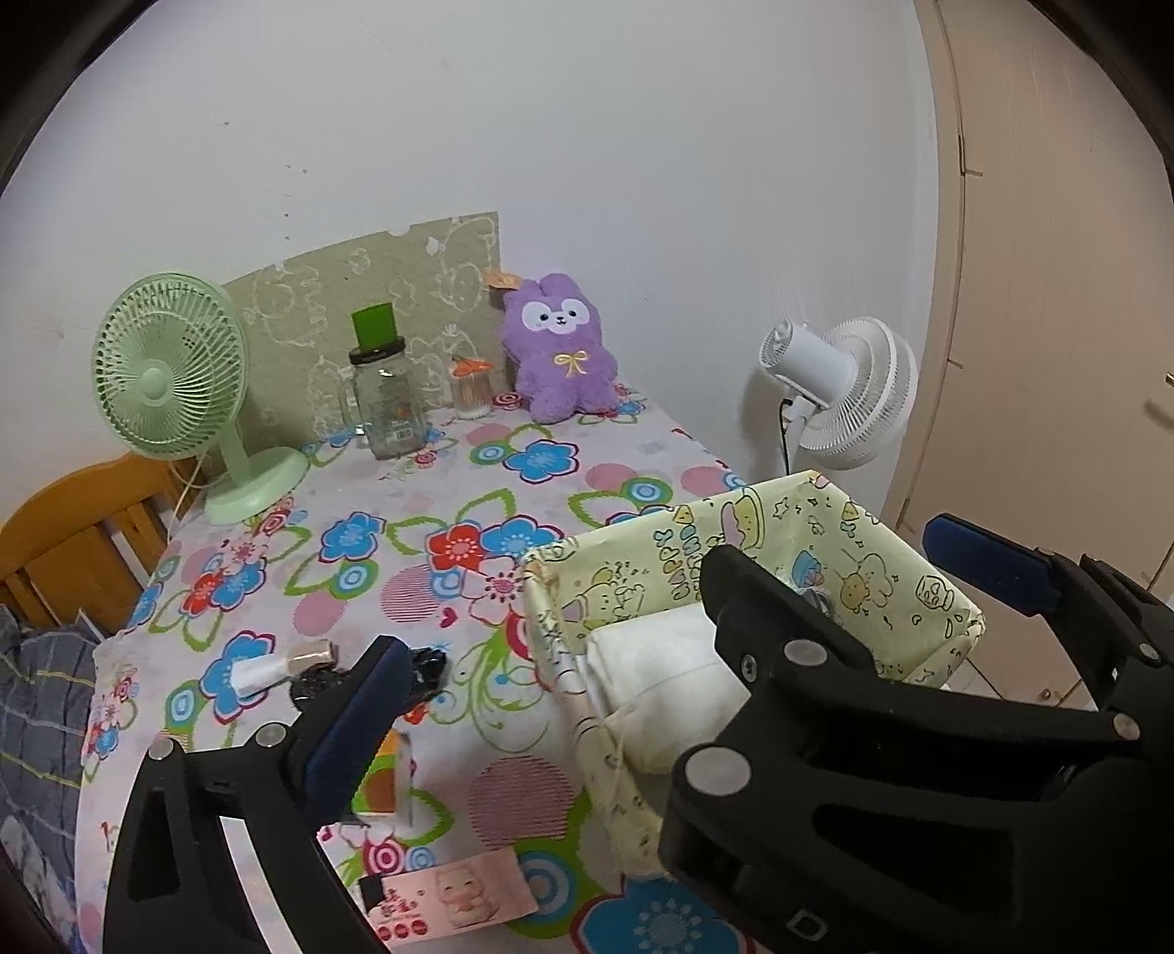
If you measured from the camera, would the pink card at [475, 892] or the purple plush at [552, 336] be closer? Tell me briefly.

The pink card sits closer.

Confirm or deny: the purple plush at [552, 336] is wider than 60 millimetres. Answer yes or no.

Yes

